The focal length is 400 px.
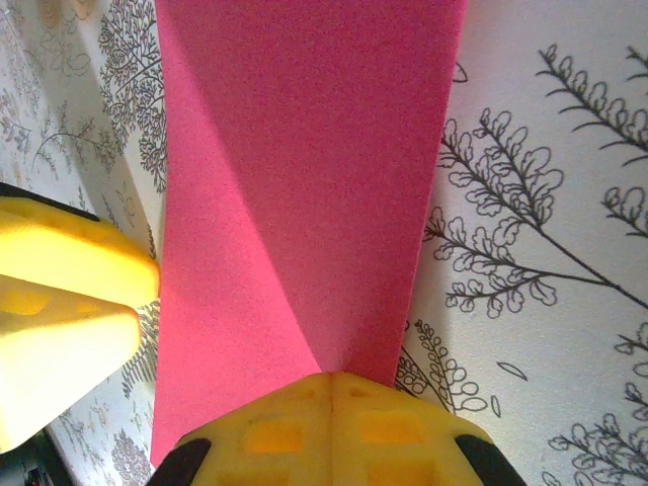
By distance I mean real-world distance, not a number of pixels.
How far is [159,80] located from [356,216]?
0.293 ft

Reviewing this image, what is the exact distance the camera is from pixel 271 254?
10.1 centimetres

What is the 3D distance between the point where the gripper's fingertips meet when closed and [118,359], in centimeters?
6.5

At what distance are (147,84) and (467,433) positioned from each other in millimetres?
137

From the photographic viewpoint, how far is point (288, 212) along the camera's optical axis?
9.4cm

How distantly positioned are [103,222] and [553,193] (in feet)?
0.51

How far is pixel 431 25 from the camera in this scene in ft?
0.21

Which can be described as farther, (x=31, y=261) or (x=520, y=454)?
(x=31, y=261)

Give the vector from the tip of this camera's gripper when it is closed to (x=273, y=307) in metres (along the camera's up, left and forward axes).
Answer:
(0.019, 0.015, 0.011)

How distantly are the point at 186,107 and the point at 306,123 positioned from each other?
0.05 m

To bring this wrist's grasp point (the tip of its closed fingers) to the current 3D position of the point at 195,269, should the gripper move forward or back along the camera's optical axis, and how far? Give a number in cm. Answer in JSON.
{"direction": "forward", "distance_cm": 3.5}

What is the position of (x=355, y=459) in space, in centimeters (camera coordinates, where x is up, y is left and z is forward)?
(-3.2, -0.4, 5.8)

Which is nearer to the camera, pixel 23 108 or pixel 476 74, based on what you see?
pixel 476 74

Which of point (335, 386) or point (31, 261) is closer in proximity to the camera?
point (335, 386)

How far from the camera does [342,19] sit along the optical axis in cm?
7.6

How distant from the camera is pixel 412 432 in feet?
0.23

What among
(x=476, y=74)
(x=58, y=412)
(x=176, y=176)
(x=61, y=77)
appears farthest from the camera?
(x=61, y=77)

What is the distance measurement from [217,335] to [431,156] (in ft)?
0.29

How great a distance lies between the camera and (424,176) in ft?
0.23

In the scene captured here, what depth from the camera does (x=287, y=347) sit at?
0.10 m

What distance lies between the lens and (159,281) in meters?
0.15

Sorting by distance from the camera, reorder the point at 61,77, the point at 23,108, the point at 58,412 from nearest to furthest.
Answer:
1. the point at 58,412
2. the point at 61,77
3. the point at 23,108

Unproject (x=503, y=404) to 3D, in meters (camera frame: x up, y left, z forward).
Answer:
(-0.028, -0.031, 0.069)

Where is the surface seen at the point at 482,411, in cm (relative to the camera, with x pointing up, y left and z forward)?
(-3.1, -2.8, 7.2)

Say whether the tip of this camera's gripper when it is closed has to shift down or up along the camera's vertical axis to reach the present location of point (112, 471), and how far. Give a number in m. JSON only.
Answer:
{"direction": "down", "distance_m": 0.099}

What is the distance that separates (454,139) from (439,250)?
2.0 cm

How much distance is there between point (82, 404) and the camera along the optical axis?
0.825 feet
